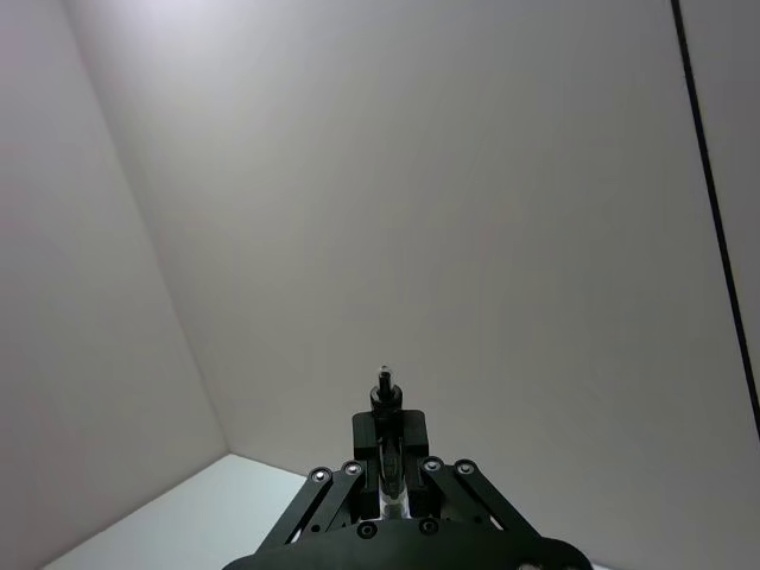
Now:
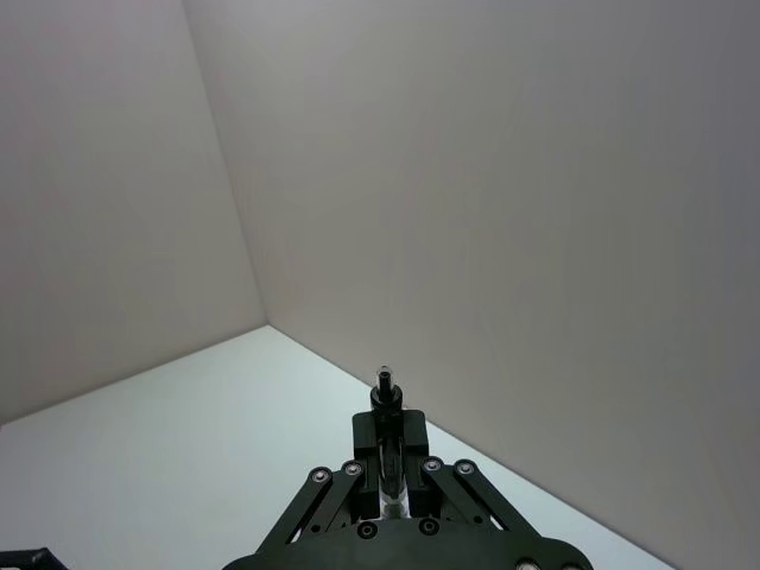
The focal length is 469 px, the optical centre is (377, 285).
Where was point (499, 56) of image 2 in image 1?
[409, 203]
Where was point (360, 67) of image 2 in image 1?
[300, 216]
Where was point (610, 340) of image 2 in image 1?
[534, 391]
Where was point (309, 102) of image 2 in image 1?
[257, 246]
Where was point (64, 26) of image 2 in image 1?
[19, 209]
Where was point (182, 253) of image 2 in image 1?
[139, 396]
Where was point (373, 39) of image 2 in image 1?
[309, 196]
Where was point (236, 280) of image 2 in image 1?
[195, 413]
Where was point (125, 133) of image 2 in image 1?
[77, 293]
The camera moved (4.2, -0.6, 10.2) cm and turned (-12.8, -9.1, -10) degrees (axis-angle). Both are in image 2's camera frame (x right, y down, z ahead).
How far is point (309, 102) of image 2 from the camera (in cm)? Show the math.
In image 1: (257, 246)
Lens distortion: small
Corrected for the turn = (257, 246) rotated by (12.8, 9.1, 10) degrees = (348, 125)
Parallax in x = 348 − 309 = 39 px
Pixels from centre = 348 − 377 = -29 px
Depth = (focal length × move right − pixels from centre × move ahead) / parallax = (469 × 4.2 − (-29) × 10.2) / 39 = (1969.8 − (-295.8)) / 39 = 2265.6 / 39 = 58.1 cm
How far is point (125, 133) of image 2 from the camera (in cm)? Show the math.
In image 1: (77, 293)
Lens distortion: small
Corrected for the turn = (77, 293) rotated by (12.8, 9.1, 10) degrees = (177, 147)
Parallax in x = 177 − 125 = 52 px
Pixels from centre = 177 − 377 = -200 px
Depth = (focal length × move right − pixels from centre × move ahead) / parallax = (469 × 4.2 − (-200) × 10.2) / 52 = (1969.8 − (-2040)) / 52 = 4009.8 / 52 = 77.1 cm
